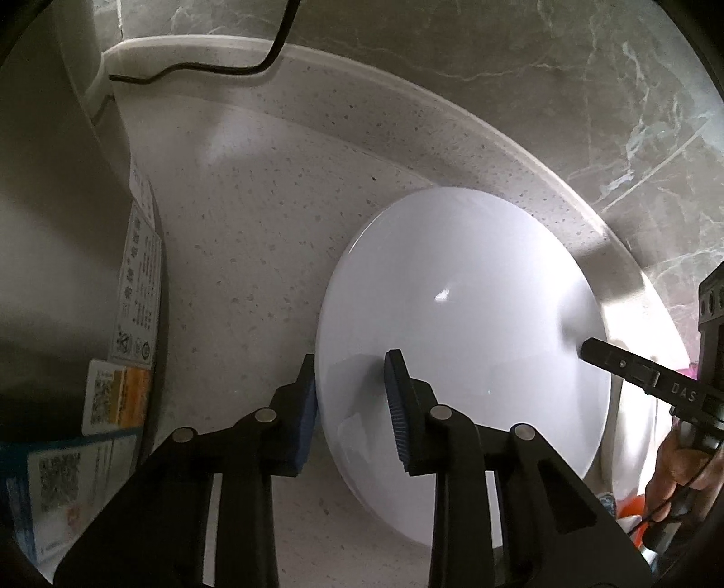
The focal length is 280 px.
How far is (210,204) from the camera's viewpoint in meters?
0.14

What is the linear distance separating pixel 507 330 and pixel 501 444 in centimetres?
13.1

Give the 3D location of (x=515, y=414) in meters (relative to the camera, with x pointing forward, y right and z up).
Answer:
(0.145, 0.105, -0.080)

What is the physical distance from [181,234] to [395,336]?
0.13 metres

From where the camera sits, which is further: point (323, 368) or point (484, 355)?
point (484, 355)

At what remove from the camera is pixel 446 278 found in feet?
0.55

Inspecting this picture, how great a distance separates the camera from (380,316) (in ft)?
0.46

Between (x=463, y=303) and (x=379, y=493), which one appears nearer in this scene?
(x=379, y=493)

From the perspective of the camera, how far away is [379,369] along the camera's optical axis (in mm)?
125

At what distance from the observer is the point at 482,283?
0.18 metres

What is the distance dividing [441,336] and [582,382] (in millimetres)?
143

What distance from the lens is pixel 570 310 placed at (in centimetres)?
18.2

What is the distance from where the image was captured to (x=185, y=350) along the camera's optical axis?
0.376 ft

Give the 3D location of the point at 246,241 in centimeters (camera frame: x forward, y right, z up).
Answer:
(14.0, -5.7, 2.6)

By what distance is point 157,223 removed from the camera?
5.05 inches

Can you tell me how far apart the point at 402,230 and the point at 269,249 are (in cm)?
7.5

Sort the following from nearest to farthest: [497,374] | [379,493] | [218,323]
1. [379,493]
2. [218,323]
3. [497,374]
